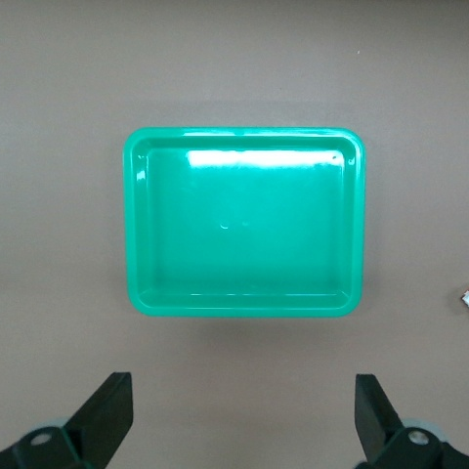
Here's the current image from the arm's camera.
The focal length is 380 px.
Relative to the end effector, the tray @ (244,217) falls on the left.
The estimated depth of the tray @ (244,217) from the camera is 553 mm.
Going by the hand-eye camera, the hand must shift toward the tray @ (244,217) up.
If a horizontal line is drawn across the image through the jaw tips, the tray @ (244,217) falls above it.
